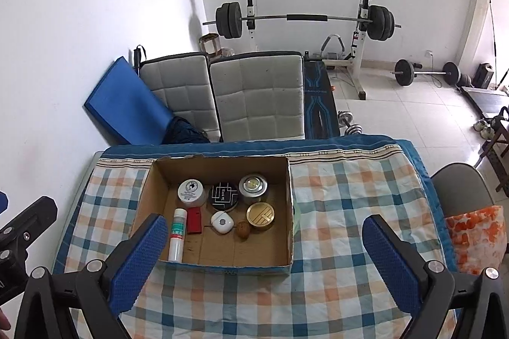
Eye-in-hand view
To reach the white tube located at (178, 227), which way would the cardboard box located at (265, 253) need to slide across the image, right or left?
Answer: left
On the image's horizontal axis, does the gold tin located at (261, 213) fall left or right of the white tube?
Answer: right
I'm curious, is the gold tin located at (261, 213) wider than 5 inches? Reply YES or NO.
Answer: NO
